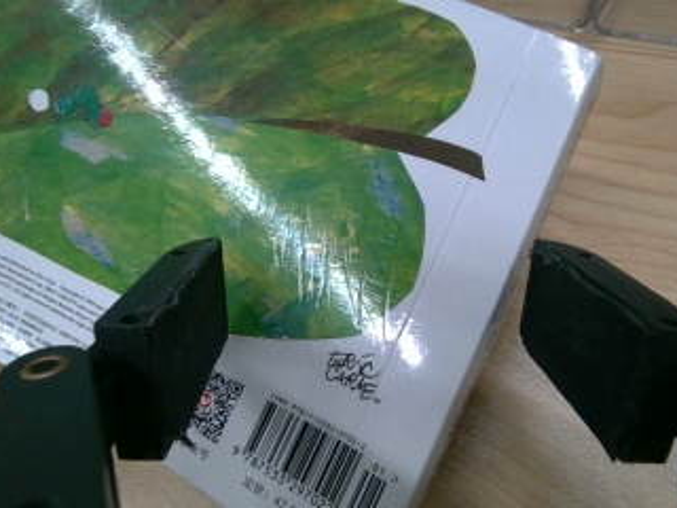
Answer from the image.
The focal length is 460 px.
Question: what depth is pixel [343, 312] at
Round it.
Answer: 4in.

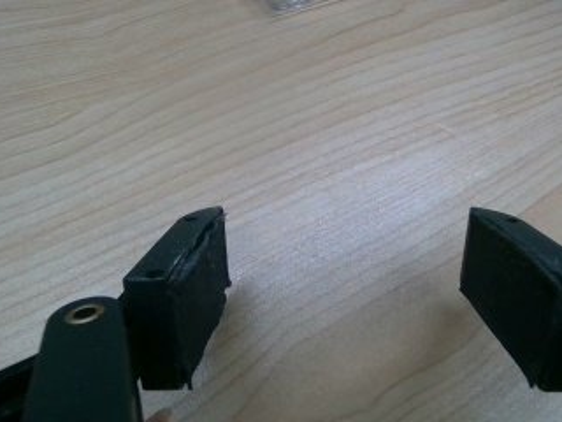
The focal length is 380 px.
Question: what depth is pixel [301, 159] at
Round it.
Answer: 5in.

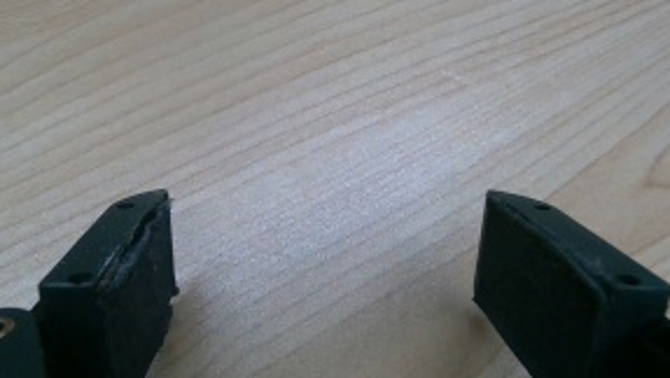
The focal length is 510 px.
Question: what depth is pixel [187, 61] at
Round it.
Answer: 6in.

